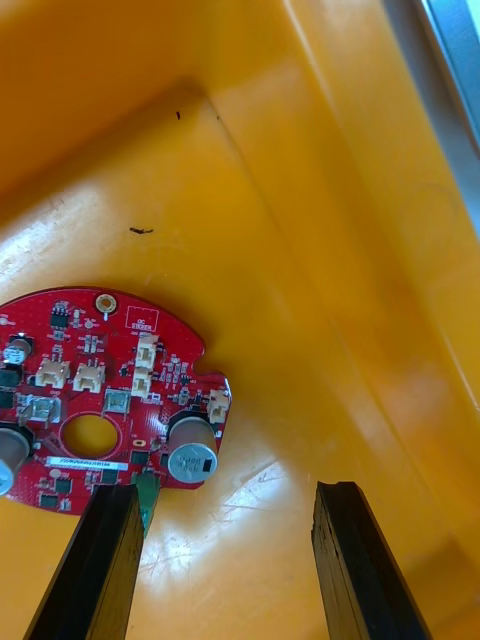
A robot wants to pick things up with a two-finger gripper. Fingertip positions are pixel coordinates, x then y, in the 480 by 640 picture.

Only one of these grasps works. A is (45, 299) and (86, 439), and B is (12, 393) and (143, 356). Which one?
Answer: A

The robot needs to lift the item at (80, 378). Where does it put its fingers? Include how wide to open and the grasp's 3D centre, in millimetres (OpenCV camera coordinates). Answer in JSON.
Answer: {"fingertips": [[69, 413], [76, 332]], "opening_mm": 29, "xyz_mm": [-50, 20, 124]}

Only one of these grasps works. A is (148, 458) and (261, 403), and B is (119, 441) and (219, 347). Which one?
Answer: A

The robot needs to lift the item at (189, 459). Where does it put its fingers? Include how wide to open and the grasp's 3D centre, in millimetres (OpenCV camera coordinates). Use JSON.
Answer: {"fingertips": [[168, 393], [235, 461]], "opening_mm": 37, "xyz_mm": [-9, 41, 135]}

